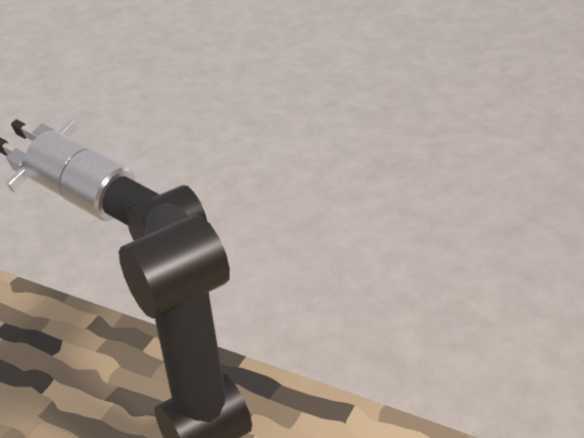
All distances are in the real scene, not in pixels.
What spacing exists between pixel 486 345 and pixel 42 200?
4.486 ft

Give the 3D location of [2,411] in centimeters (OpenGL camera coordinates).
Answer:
(-31.0, -20.6, -95.2)

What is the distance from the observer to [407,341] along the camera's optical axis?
2113 mm

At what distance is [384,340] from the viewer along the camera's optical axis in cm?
212.0

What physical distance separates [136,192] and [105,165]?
0.160 feet

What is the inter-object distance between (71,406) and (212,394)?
27.7 centimetres

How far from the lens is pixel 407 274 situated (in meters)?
2.304

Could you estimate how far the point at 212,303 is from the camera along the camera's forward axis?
2.253m

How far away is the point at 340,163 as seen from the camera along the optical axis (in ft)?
8.958

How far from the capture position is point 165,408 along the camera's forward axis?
0.756m

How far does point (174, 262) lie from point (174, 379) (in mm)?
125

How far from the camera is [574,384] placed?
198.4cm

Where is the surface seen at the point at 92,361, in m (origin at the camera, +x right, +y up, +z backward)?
(-0.225, -0.160, -1.006)

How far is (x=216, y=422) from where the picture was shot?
0.757m

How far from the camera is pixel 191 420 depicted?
2.459ft

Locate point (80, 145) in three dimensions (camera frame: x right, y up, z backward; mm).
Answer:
(-230, 80, -968)

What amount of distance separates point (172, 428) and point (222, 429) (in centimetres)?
4.3

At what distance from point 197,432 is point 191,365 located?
71mm
